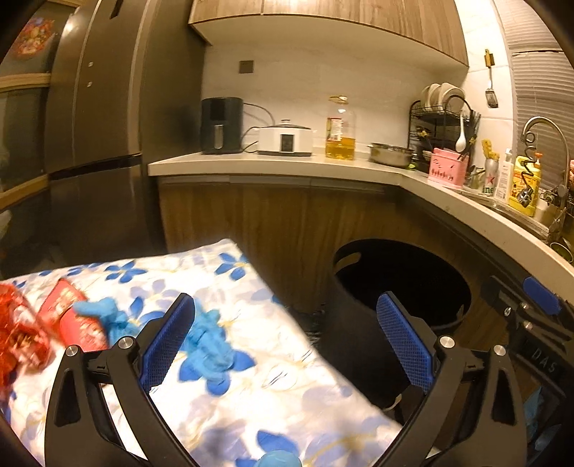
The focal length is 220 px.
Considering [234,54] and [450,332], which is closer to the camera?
[450,332]

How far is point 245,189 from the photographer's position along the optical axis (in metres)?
0.79

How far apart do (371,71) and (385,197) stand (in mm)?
906

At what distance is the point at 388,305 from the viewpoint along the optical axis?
9.7cm

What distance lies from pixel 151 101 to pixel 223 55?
0.68 meters

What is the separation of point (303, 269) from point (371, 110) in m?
1.03

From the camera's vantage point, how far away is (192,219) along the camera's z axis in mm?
837

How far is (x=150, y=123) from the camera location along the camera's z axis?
67.8 cm

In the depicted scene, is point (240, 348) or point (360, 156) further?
point (360, 156)

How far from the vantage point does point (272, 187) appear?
78.4cm

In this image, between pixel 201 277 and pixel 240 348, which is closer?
pixel 240 348

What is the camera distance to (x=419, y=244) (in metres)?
0.63

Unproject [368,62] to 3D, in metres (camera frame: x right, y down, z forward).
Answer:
(0.512, -1.067, 0.993)

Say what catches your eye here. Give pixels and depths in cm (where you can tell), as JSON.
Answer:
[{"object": "red packet", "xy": [73, 316]}, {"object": "shiny red wrapper", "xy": [18, 338]}, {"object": "crumpled blue glove", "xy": [204, 345], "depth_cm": 21.8}, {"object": "flowered cloth", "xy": [229, 323], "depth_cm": 28.6}]

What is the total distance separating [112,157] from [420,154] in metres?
1.56

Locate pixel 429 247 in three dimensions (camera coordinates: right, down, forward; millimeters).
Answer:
(441, 37, 578)

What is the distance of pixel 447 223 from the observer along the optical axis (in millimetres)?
492

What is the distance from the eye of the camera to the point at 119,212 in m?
0.68
